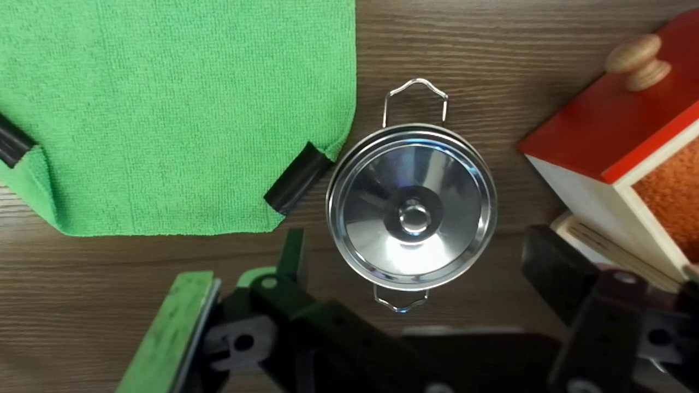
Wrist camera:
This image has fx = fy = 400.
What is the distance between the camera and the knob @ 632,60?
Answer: I'd estimate 7.3 inches.
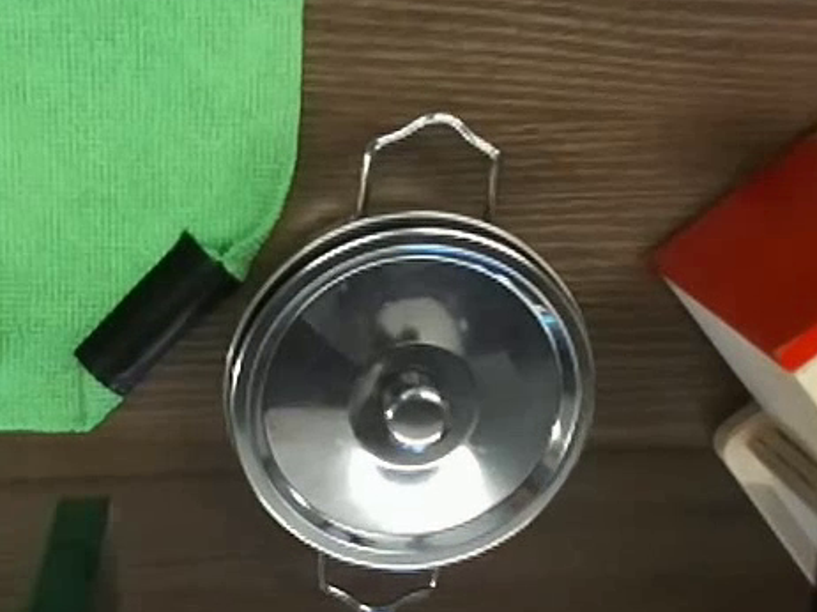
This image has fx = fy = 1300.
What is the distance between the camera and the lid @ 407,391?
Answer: I'd estimate 14.4 inches.
